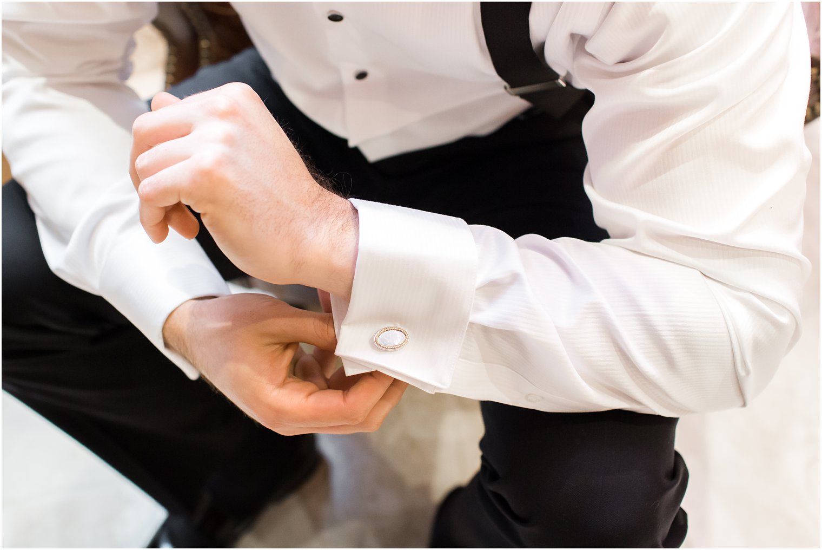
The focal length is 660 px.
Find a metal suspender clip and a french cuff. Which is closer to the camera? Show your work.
Metal suspender clip: pixel (536, 87), depth ≈ 48.9 cm
French cuff: pixel (407, 295), depth ≈ 38.0 cm
Compare the depths: 38.0 < 48.9
Answer: french cuff
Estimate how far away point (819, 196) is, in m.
0.591
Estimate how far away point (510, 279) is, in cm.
38.8
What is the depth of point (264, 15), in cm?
52.9
